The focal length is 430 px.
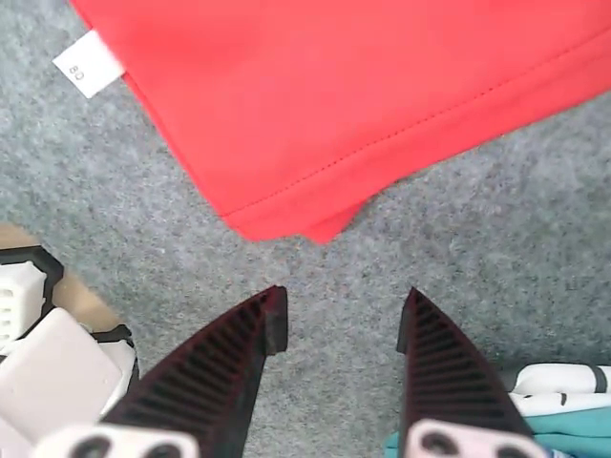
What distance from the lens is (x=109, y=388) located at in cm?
17.4

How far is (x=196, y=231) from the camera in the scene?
18.0 cm

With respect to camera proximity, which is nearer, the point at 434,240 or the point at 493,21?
the point at 493,21

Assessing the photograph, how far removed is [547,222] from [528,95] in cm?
5.2

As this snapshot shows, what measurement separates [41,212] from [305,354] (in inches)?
5.19

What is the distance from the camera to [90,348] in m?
0.170

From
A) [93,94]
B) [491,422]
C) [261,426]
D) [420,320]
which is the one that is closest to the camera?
[491,422]

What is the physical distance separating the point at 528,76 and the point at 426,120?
0.035 metres

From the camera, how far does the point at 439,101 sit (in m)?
0.147

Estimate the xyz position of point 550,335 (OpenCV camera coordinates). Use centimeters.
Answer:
(10.5, 4.7, 19.3)

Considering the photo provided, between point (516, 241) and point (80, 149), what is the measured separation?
17.6cm

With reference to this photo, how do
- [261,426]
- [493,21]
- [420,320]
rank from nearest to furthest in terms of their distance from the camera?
[420,320], [493,21], [261,426]

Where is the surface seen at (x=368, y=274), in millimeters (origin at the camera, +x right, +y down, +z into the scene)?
(23, 19, 185)

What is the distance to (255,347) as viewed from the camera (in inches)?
4.26

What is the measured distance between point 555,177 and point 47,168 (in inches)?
7.72

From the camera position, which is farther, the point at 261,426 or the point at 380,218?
the point at 261,426

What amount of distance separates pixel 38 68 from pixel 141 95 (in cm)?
3.8

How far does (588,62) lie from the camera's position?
0.140 metres

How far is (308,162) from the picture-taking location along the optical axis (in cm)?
15.8

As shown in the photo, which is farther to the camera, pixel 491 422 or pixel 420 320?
pixel 420 320

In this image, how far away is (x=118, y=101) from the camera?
0.158 meters

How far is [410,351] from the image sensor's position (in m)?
0.101

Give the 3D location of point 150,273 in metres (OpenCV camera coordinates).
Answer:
(-0.073, 0.019, 0.190)
